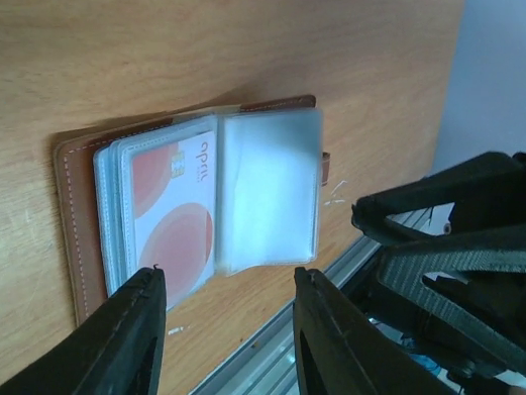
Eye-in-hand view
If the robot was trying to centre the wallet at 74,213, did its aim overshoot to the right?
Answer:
Yes
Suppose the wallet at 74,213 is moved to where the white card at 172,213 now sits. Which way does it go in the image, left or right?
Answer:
Right
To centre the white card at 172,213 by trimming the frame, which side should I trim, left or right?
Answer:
Right
